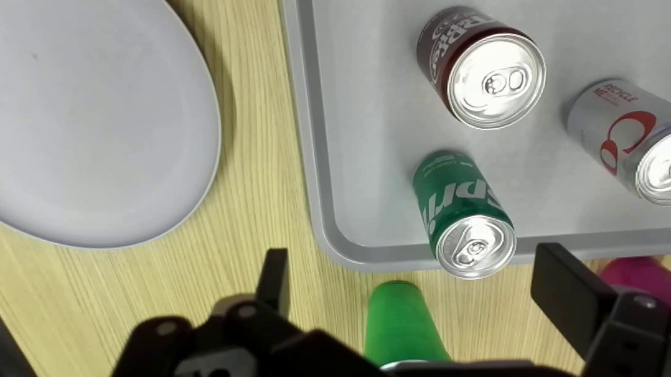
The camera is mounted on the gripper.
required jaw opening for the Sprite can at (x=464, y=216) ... 5.3 cm.
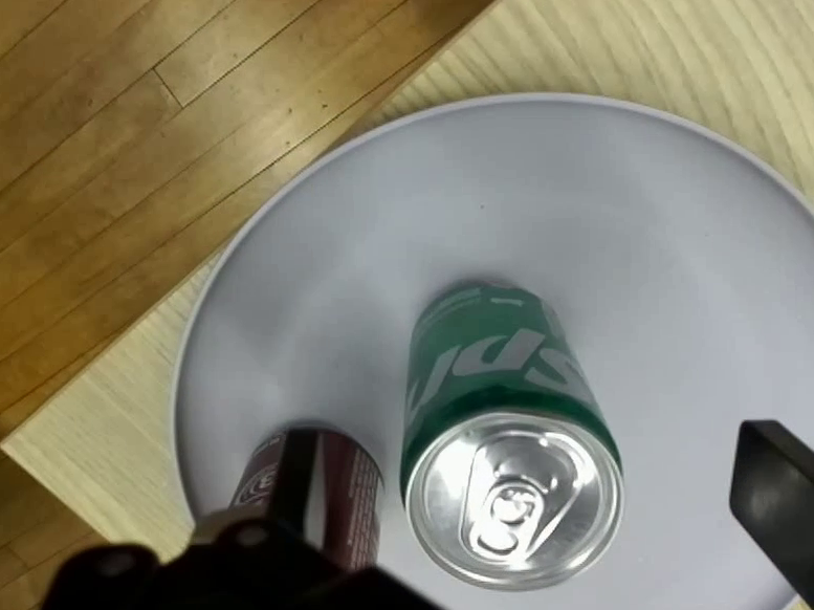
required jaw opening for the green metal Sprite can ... 5.1 cm.
